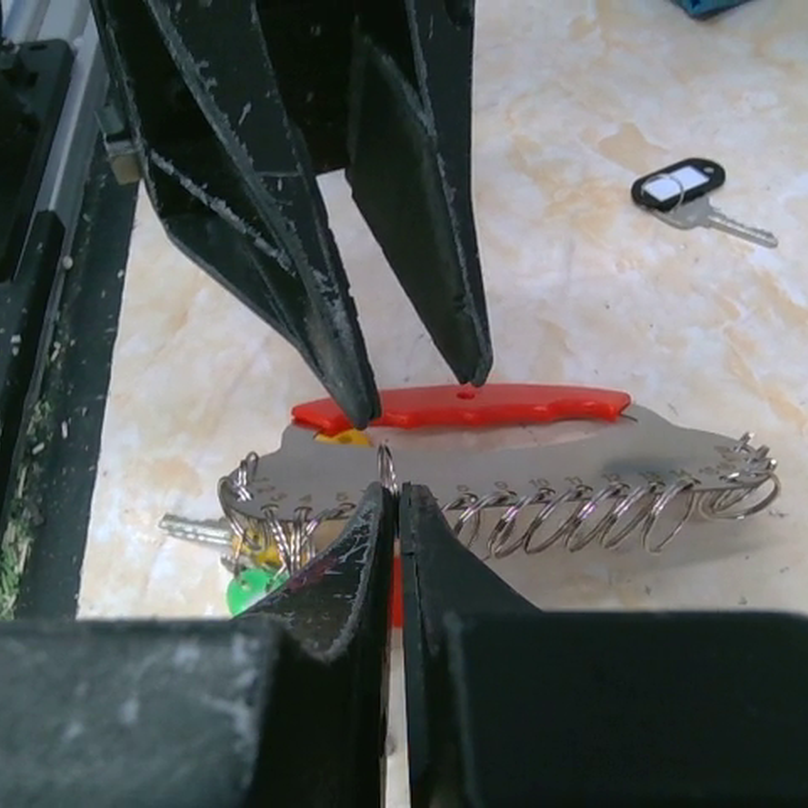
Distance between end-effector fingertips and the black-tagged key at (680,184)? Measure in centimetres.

21.7

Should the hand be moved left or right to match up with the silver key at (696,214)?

right

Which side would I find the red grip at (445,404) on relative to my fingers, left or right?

right

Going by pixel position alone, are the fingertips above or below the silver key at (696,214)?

below

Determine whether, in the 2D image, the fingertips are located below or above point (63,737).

above

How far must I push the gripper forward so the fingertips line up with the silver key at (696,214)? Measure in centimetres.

17.1

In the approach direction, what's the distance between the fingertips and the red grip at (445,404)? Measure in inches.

2.4

